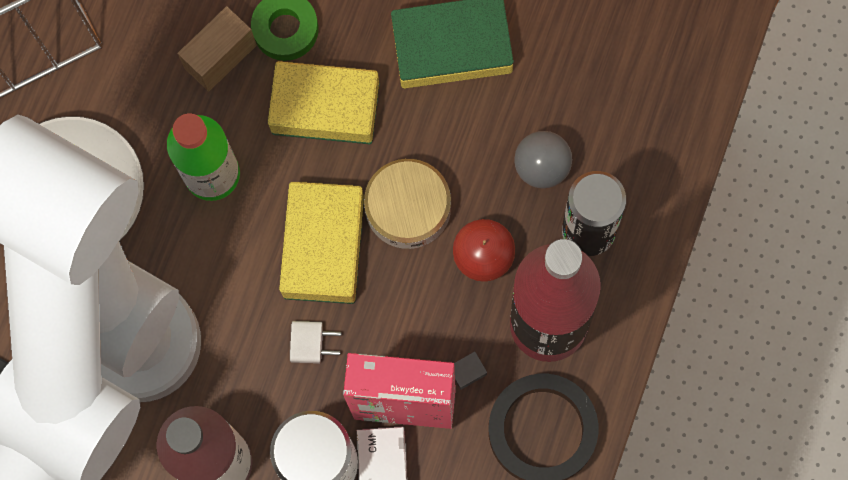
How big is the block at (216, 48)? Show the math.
Real size ≈ 7.3 cm
Endpoints: (190, 74), (243, 23)
Size in the image = √((243 − 190)² + (74 − 23)²) = 74 px
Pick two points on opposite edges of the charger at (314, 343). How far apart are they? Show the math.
Real size ≈ 3.9 cm
Endpoints: (314, 362), (316, 322)
Size in the image = √((316 − 314)² + (362 − 322)²) = 40 px
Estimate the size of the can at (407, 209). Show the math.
Real size ≈ 8.8 cm
Endpoints: (407, 159), (407, 248)
Size in the image = 248 − 159 = 89 px
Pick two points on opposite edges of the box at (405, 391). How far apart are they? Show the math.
Real size ≈ 9.8 cm
Endpoints: (344, 385), (454, 396)
Size in the image = √((454 − 344)² + (396 − 385)²) = 111 px
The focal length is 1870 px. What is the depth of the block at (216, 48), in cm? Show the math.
Distance from the camera = focal length × real size / size in the image = 1870 × 7.3 / 74 = 184.5 cm
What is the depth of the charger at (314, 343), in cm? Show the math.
Distance from the camera = focal length × real size / size in the image = 1870 × 3.9 / 40 = 182.3 cm
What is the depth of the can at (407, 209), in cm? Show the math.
Distance from the camera = focal length × real size / size in the image = 1870 × 8.8 / 89 = 184.9 cm
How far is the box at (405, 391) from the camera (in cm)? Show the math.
Distance from the camera = focal length × real size / size in the image = 1870 × 9.8 / 111 = 165.1 cm
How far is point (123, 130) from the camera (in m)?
1.881
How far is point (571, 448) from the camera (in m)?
1.799
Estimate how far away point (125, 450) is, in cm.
180.8
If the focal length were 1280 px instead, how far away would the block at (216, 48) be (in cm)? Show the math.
Distance from the camera = focal length × real size / size in the image = 1280 × 7.3 / 74 = 126.3 cm
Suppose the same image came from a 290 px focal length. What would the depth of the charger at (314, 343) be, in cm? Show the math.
Distance from the camera = focal length × real size / size in the image = 290 × 3.9 / 40 = 28.3 cm
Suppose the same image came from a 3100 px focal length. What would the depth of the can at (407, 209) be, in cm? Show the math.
Distance from the camera = focal length × real size / size in the image = 3100 × 8.8 / 89 = 306.5 cm
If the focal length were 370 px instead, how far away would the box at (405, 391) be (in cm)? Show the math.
Distance from the camera = focal length × real size / size in the image = 370 × 9.8 / 111 = 32.7 cm
